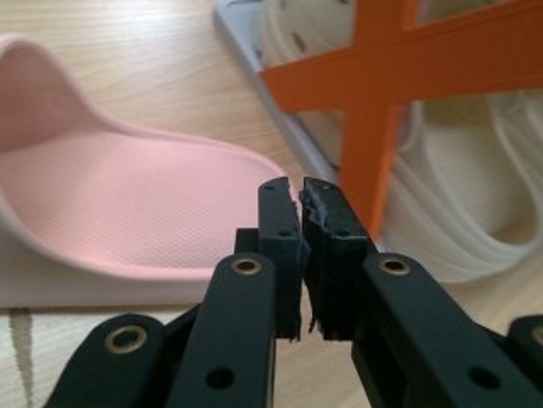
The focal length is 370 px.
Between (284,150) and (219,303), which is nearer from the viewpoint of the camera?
(219,303)

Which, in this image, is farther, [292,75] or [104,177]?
[292,75]

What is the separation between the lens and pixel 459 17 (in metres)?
0.144

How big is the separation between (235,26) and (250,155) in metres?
0.134

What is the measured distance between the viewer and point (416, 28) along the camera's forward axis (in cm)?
15.8

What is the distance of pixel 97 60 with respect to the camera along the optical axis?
23.6 centimetres

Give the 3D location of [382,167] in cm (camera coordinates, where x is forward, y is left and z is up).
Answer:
(19.7, -5.9, 1.9)

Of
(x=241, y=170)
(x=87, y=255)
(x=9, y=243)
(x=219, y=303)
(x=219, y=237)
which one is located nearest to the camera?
(x=219, y=303)

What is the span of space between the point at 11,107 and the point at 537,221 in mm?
281

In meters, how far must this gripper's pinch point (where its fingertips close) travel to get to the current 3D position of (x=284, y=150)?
0.149

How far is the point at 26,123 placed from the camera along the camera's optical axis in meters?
0.167

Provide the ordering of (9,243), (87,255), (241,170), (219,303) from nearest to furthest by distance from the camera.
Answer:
1. (219,303)
2. (9,243)
3. (87,255)
4. (241,170)

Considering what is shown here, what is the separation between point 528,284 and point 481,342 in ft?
0.907

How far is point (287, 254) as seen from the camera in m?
0.079

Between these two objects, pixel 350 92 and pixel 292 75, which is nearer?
pixel 350 92

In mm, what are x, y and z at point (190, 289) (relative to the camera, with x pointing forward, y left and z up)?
(174, 39, -41)

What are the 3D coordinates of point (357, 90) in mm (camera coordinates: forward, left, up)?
(194, -45, 59)

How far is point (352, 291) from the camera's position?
8.3 cm

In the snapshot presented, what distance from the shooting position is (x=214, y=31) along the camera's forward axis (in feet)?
0.939

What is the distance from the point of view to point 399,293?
0.220 ft

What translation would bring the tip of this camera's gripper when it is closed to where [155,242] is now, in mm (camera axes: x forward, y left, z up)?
(59, 61, -16)

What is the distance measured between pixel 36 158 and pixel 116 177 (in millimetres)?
36

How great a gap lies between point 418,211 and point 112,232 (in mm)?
159

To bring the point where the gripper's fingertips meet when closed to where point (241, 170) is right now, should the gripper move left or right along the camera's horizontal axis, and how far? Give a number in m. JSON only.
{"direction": "left", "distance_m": 0.023}

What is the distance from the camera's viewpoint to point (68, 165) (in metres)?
0.171

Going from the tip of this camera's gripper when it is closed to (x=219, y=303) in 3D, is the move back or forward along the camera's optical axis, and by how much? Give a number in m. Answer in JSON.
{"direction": "back", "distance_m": 0.048}

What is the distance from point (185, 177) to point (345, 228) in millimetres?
125
